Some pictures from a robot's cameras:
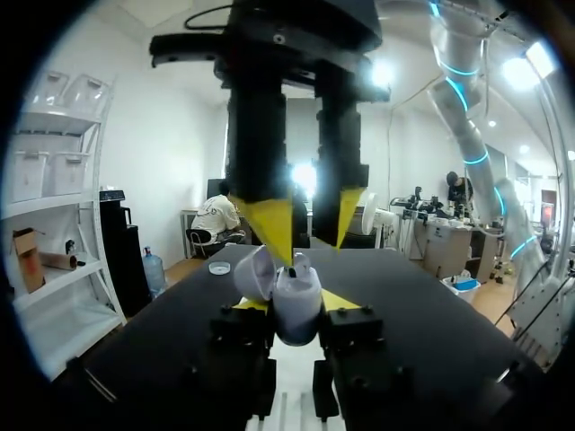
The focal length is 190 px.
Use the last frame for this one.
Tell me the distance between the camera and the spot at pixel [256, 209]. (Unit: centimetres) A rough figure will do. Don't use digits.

Eight centimetres

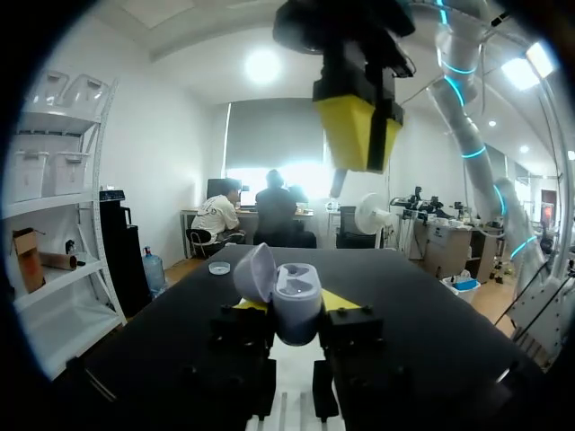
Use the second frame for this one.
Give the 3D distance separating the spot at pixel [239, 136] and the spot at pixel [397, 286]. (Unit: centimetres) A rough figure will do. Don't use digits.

Two hundred ninety-six centimetres

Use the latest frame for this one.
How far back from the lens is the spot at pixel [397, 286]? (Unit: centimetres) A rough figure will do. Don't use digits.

Thirty-nine centimetres

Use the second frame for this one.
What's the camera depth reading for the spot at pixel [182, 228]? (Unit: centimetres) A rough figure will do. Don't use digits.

Two hundred twenty-two centimetres

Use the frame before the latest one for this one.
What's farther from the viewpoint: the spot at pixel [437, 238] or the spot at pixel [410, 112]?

The spot at pixel [410, 112]

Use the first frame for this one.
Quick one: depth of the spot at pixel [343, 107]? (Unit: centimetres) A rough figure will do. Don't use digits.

Eight centimetres

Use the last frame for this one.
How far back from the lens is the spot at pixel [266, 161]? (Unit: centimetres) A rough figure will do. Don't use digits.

Two hundred seventy centimetres

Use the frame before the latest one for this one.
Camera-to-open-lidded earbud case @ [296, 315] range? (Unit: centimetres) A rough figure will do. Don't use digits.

Eight centimetres

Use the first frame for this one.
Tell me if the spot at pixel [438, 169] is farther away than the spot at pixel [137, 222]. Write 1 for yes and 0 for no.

1

